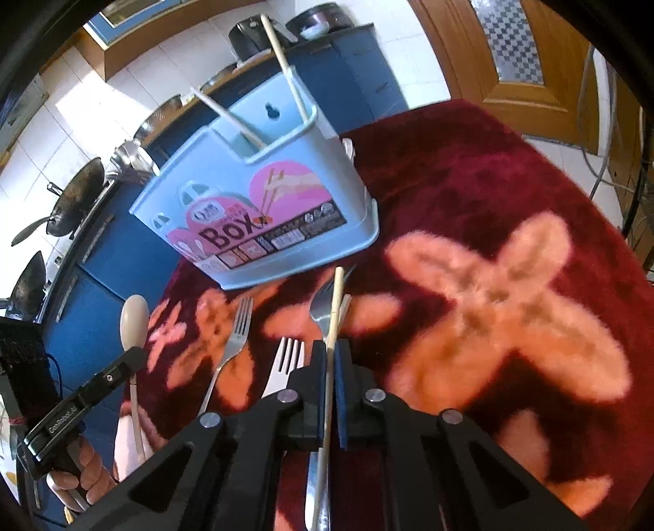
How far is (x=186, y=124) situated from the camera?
51.4 cm

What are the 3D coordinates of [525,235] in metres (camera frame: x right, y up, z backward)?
(0.135, 0.033, -0.129)

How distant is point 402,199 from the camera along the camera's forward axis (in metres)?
0.21

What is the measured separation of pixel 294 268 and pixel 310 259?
0.02 meters

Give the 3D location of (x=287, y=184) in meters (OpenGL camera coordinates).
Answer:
(-0.026, 0.066, -0.154)

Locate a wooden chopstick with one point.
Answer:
(335, 311)

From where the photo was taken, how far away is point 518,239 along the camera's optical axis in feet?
0.43

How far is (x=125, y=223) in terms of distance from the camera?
0.49 metres

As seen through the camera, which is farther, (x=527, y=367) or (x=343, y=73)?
(x=343, y=73)

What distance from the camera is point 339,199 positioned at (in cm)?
16.6

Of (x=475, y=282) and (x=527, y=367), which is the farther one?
(x=475, y=282)

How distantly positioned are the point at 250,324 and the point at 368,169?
8.24 inches

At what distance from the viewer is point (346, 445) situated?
0.223 ft

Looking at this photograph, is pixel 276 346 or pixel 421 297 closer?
pixel 421 297

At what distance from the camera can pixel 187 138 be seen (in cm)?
53.5

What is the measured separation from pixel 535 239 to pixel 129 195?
2.534 ft

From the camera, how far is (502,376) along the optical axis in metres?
0.09

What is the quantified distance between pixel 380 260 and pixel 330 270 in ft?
0.14
